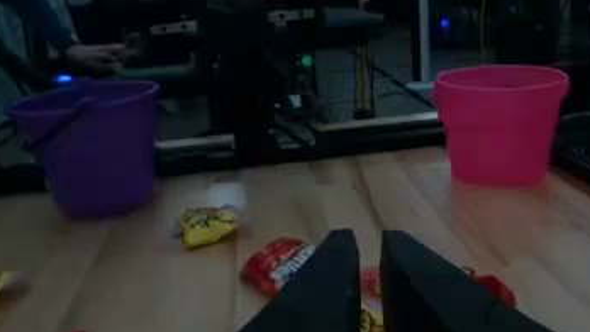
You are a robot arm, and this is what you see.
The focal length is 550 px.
what is distance of pixel column 423, row 170 to the camera
Report lengths in centimetres. Roughly is fine.
=> Roughly 70 cm.
What distance is there between pixel column 423, row 170 and pixel column 33, row 121 (centimetres)? Roughly is fine.
=> Around 45 cm.
I want to know how far pixel column 33, row 165 is from pixel column 82, row 320. Report lengths in centimetres. Roughly is fine.
=> It comes to 38 cm.
Along the viewing direction, how far away is pixel column 33, row 165 (centimetres)? Roughly is fine.
=> Around 76 cm.
